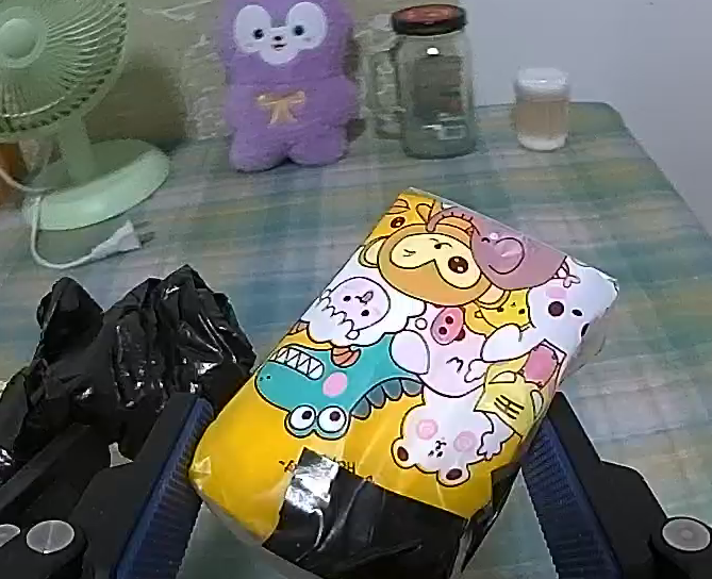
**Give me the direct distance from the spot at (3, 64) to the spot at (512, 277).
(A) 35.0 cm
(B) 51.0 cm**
B

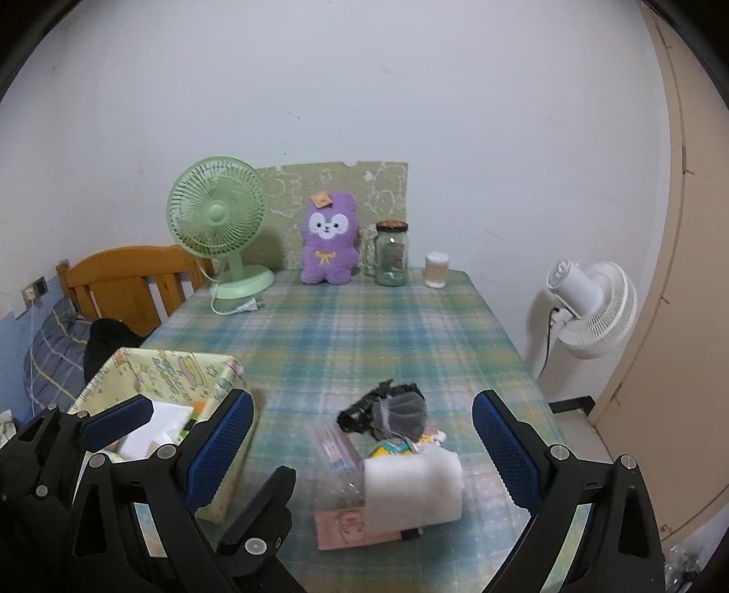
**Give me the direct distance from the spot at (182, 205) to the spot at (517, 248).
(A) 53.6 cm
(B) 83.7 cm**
B

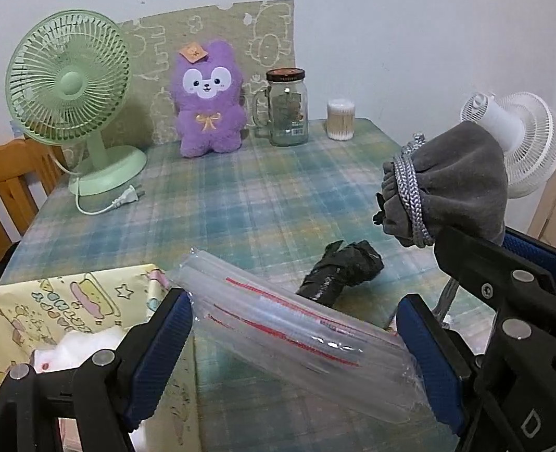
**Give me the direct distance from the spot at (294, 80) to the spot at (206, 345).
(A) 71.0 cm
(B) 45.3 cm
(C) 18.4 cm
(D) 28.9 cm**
B

